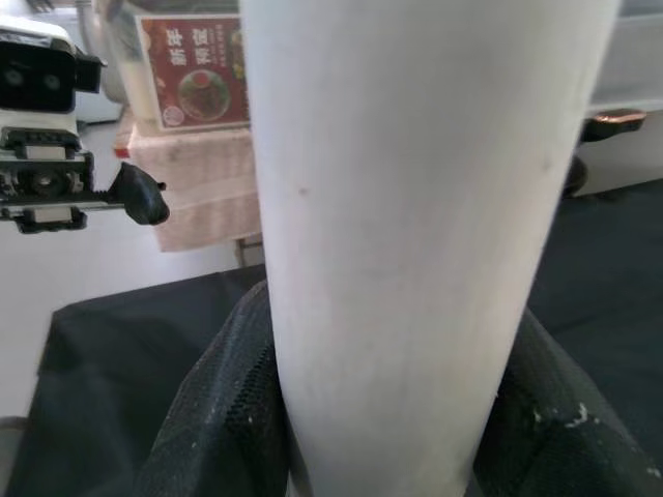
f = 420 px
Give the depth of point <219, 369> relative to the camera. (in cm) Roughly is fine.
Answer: Its depth is about 6 centimeters.
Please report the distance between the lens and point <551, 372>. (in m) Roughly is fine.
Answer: Roughly 0.06 meters from the viewpoint.
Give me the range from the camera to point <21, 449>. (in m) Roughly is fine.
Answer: Around 0.26 meters.
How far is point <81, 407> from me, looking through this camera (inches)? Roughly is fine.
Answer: Roughly 11 inches from the viewpoint.
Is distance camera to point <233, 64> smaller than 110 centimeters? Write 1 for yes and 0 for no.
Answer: 1
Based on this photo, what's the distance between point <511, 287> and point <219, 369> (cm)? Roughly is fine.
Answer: Best guess: 4 centimeters.
